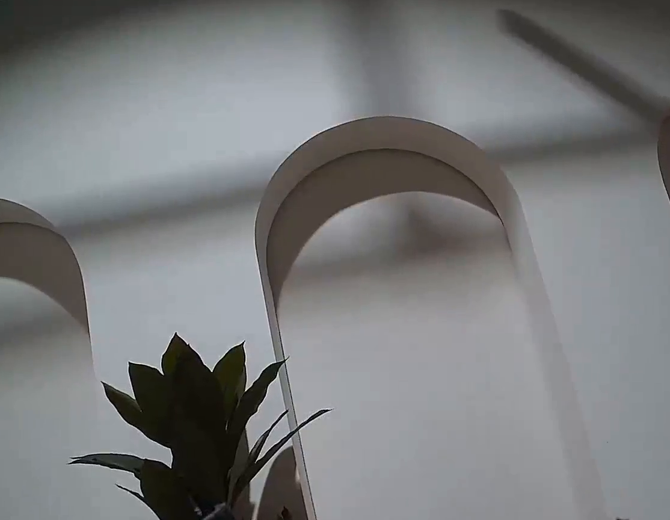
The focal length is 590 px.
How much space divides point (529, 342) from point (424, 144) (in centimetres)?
72.9

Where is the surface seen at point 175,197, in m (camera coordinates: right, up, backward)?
(-0.465, 0.188, -1.803)

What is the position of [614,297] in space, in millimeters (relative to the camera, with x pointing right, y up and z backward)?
(814, -84, -1633)

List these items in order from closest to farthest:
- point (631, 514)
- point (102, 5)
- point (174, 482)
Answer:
point (174, 482) < point (631, 514) < point (102, 5)

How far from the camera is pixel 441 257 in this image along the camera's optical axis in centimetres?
190.9

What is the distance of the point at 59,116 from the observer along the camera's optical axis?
1931 millimetres

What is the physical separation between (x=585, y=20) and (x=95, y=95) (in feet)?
5.350

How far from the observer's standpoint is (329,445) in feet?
5.590

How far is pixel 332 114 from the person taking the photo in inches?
74.52

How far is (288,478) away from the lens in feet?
4.865

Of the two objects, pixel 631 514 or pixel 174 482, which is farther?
pixel 631 514

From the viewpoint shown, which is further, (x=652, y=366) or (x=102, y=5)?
(x=102, y=5)

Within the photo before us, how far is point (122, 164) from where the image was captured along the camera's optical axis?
185.3 cm

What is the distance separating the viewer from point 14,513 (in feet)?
5.413

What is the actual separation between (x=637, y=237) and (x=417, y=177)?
743 mm

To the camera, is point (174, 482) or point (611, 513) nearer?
point (174, 482)

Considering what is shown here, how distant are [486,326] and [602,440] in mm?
515

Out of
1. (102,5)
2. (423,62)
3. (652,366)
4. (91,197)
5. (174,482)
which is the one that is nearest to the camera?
(174,482)

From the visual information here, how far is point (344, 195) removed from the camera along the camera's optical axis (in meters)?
2.008

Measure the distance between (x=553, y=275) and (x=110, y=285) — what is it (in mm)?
1262

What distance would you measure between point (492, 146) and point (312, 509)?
121.5cm

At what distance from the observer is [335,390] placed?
176.5 centimetres

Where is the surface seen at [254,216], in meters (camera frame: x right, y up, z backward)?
(-0.235, 0.131, -1.769)
